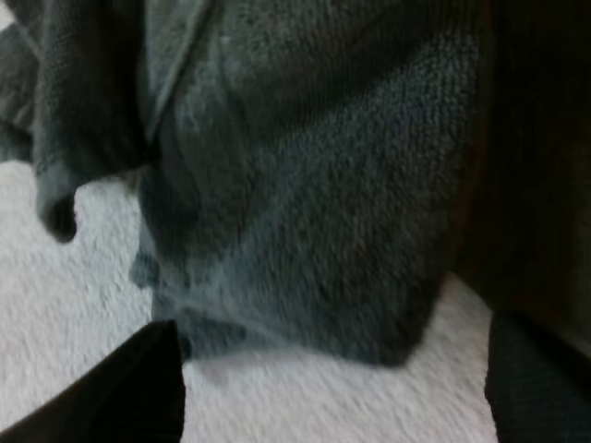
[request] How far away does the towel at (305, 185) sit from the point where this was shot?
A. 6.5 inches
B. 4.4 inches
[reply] A
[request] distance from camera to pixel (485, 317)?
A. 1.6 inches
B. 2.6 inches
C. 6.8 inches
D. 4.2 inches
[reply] C
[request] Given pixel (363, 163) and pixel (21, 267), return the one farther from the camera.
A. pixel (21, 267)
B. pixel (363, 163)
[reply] A
